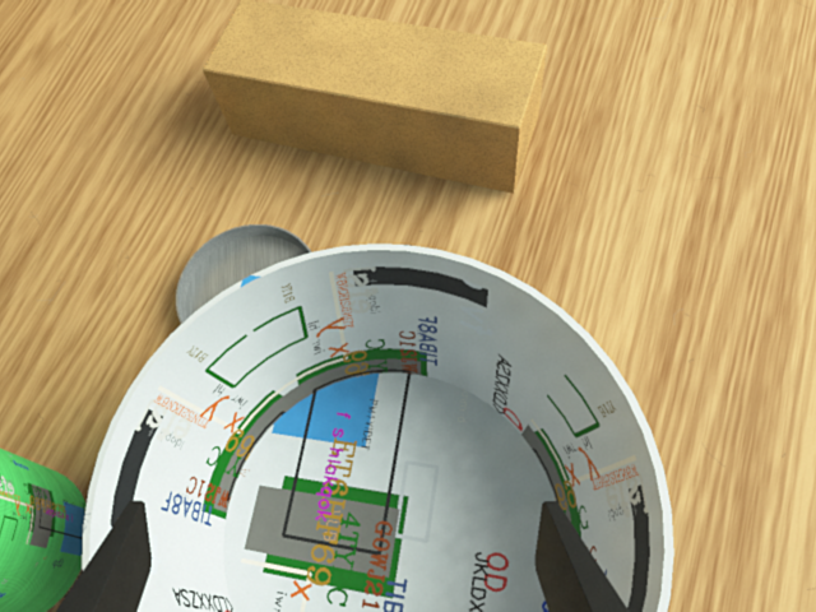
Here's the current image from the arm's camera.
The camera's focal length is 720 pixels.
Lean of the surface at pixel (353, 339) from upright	15 degrees
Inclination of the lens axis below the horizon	65 degrees
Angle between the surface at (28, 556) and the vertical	0 degrees
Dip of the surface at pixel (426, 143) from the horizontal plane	90 degrees
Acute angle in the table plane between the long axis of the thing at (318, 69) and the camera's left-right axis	18 degrees
